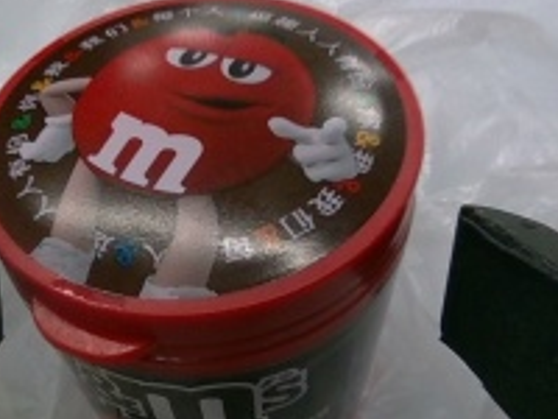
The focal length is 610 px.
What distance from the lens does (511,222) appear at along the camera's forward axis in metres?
0.09

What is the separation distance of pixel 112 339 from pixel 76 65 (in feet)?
0.15

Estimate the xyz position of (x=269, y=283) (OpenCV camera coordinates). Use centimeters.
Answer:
(-0.1, 0.9, 7.2)

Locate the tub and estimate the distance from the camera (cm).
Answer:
(199, 236), 7.5 cm

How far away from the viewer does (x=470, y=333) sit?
9.5cm

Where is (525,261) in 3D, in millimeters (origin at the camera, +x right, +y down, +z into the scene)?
(31, 7, 83)

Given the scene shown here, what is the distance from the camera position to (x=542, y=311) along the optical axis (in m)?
0.08

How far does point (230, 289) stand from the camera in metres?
0.07

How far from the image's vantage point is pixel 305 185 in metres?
0.08

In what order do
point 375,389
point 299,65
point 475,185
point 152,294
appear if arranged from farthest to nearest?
point 475,185
point 375,389
point 299,65
point 152,294

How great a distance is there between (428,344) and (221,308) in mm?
81

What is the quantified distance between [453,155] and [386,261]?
0.11m

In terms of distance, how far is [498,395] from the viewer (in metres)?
0.09

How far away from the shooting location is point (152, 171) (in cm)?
8.0

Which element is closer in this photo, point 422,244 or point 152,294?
point 152,294

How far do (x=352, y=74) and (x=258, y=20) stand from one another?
0.02m

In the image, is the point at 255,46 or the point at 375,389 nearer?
the point at 255,46

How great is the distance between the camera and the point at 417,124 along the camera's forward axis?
0.09m
